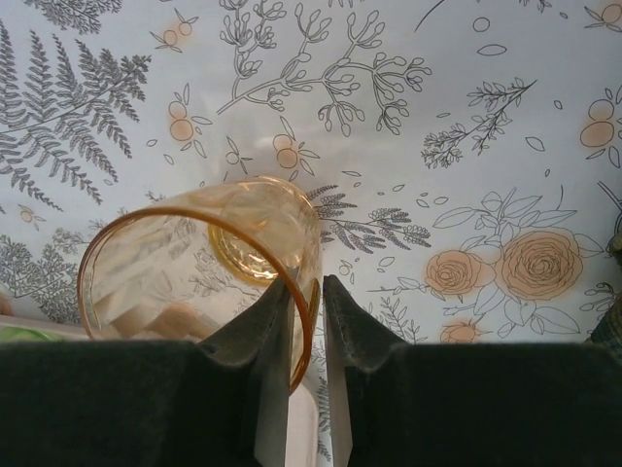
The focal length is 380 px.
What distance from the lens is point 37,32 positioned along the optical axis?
19.4cm

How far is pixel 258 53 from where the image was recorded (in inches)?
7.01

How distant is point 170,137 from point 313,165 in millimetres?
78

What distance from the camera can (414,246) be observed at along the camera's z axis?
0.20m

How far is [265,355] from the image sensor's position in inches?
2.79

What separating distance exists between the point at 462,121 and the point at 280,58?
88 mm

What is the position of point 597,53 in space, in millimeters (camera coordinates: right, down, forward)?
(116, -73, 154)

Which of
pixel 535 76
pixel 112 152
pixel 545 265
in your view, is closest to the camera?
pixel 535 76

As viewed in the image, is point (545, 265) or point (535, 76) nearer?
point (535, 76)

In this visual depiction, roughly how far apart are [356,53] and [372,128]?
0.112 feet

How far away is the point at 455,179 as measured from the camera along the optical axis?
0.18 metres

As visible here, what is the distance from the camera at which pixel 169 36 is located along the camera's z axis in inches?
7.20

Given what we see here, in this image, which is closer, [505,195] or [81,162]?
[505,195]

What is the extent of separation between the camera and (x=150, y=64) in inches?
7.45

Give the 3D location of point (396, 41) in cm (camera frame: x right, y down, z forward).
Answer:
(3.6, -8.3, 16.6)

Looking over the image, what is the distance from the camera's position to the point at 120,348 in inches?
1.39

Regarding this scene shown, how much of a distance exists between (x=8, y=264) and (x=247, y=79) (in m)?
0.21

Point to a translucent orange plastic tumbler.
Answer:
[165,272]
